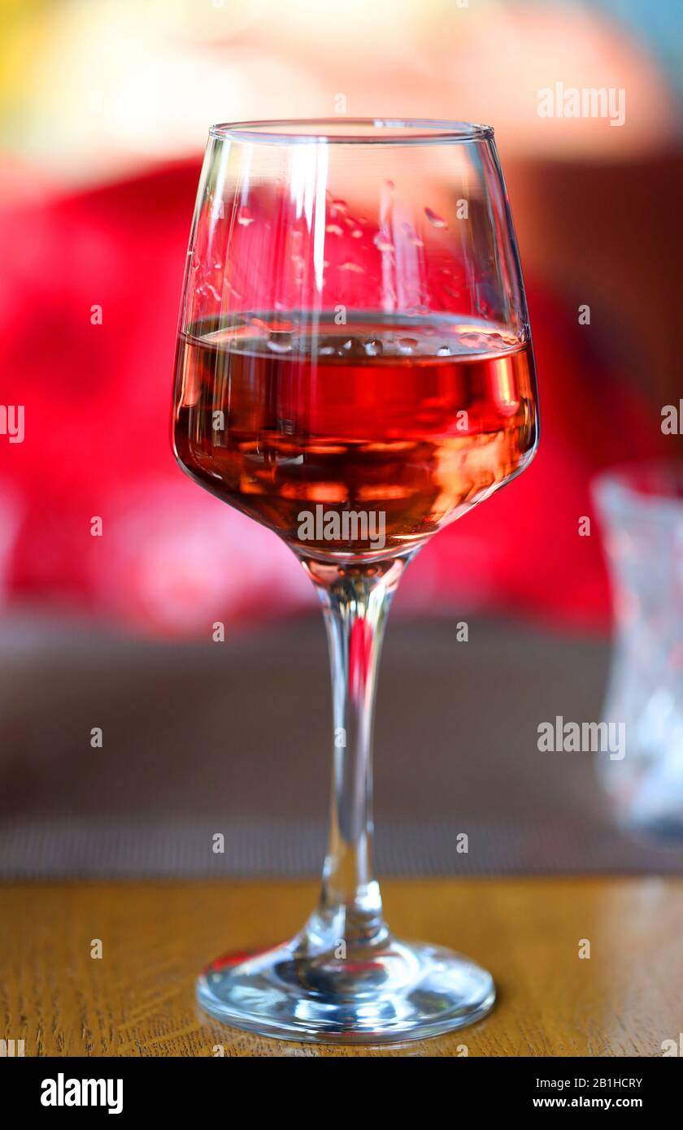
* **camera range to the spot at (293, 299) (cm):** 47.7
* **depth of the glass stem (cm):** 51.3
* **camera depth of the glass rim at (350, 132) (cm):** 47.8
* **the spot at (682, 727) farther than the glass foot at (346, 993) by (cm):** 18.0
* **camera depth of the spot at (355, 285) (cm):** 47.6
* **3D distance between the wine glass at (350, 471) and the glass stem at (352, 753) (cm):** 7.2
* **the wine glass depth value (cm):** 47.7
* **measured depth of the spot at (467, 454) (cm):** 48.6
